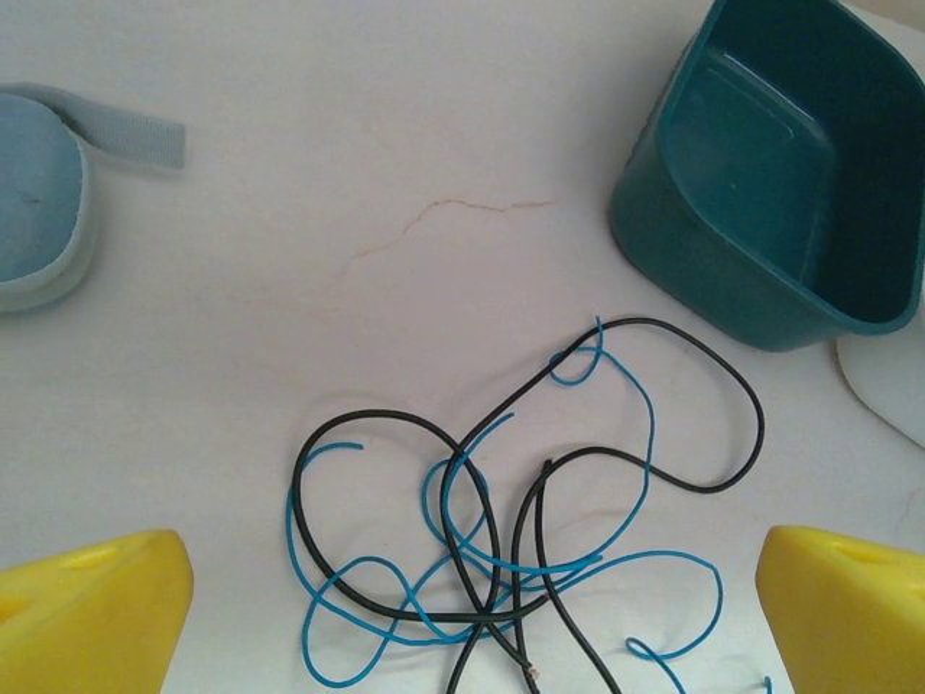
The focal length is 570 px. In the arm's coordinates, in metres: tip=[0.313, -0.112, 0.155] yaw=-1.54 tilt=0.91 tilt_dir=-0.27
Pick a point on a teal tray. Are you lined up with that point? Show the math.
Teal tray: at (769, 194)
Spot straight below the gripper: (343, 576)
Error right in the image ≈ 0.260 m
Error up in the image ≈ 0.235 m
Image right, in the arm's axes = (cos(yaw), sin(yaw)) = (cos(-1.54), sin(-1.54)) = (0.031, -1.000)
Image up, in the arm's axes = (-sin(yaw), cos(yaw)) = (1.000, 0.031)
Move = error right × image right + error up × image up = 0.260 × (0.031, -1.000) + 0.235 × (1.000, 0.031) = (0.243, -0.253) m
Goal = tip + move = (0.313, -0.112) + (0.243, -0.253) = (0.556, -0.365) m
Length of the move = √(0.243² + (-0.253)²) = 0.351 m
Lined up (within 0.02 m)? 0.351 ≥ 0.02, so no
